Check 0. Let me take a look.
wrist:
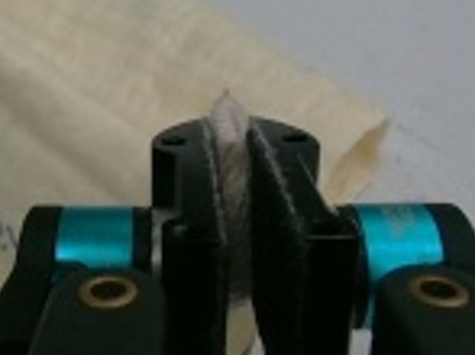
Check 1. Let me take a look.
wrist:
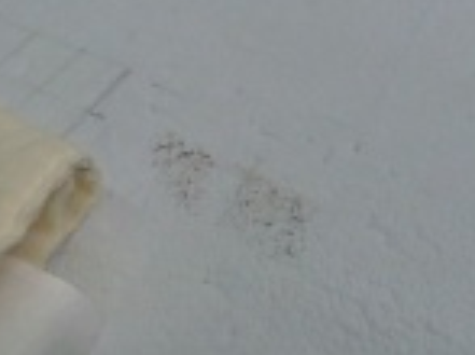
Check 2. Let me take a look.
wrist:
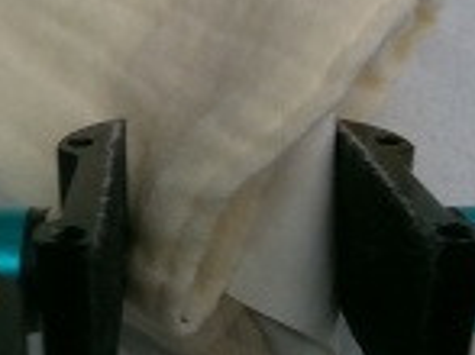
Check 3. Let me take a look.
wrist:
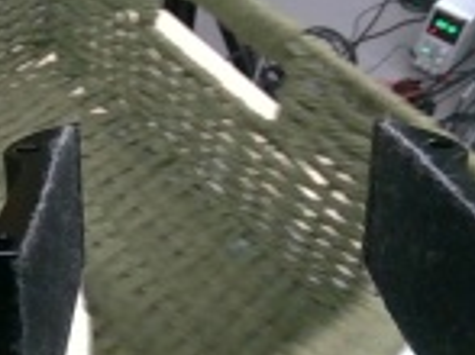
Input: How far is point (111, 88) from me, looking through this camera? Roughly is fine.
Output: 36 centimeters
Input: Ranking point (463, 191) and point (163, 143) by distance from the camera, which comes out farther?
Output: point (163, 143)
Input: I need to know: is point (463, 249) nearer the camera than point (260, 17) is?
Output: yep
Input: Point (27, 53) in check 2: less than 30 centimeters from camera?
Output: yep
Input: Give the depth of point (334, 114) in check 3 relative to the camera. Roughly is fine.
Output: 25 centimeters
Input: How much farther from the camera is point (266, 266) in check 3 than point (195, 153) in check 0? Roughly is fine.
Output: 23 centimeters
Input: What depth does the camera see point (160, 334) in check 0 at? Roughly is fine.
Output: 6 centimeters
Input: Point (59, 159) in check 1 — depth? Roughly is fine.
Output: 17 centimeters
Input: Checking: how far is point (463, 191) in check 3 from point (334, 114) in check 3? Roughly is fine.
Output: 17 centimeters
